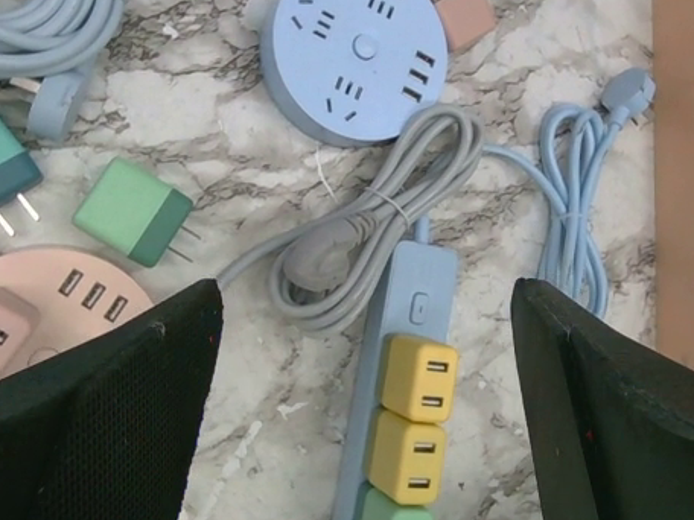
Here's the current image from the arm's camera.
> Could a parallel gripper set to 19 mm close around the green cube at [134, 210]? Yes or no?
No.
